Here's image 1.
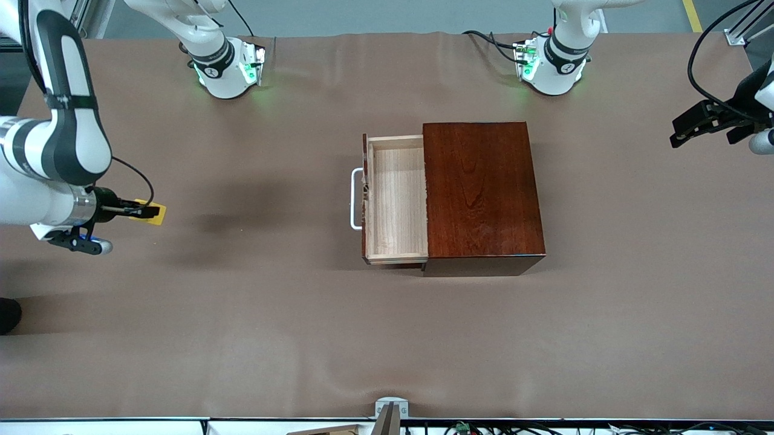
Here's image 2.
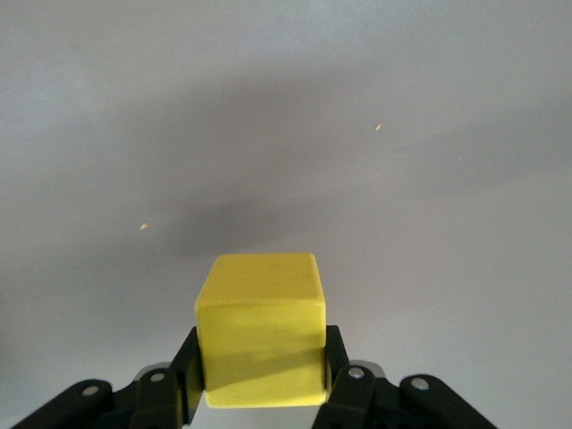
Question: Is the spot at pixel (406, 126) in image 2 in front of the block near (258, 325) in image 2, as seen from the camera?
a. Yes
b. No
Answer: b. No

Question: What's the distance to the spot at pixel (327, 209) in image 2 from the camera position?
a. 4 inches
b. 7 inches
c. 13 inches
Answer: c. 13 inches

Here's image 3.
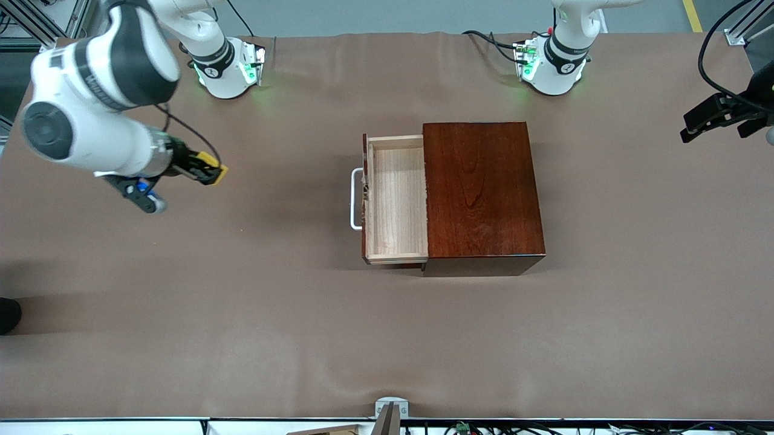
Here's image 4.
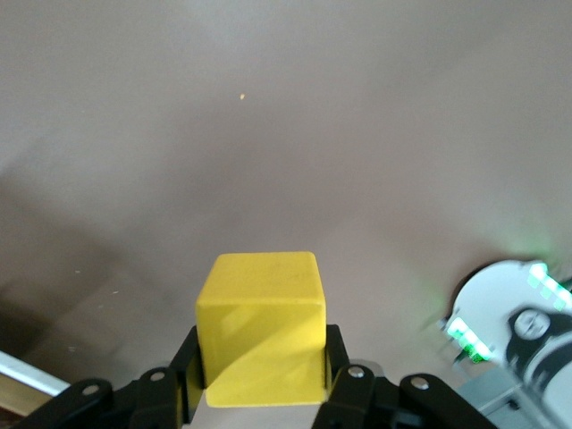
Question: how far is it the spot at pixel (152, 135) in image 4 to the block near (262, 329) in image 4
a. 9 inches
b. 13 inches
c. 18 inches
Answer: b. 13 inches

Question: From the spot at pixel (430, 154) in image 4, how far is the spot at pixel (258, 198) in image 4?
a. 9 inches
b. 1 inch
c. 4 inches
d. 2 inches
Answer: a. 9 inches

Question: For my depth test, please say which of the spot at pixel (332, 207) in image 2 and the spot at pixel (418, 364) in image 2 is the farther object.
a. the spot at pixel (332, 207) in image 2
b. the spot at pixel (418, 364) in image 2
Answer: b. the spot at pixel (418, 364) in image 2

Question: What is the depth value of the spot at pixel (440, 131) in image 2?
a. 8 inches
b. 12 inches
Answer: b. 12 inches

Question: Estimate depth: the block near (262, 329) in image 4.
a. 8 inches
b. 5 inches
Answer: b. 5 inches

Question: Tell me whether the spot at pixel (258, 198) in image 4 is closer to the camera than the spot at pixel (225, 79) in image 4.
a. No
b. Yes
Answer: a. No

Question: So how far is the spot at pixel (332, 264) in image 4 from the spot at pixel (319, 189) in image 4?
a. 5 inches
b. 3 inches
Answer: a. 5 inches

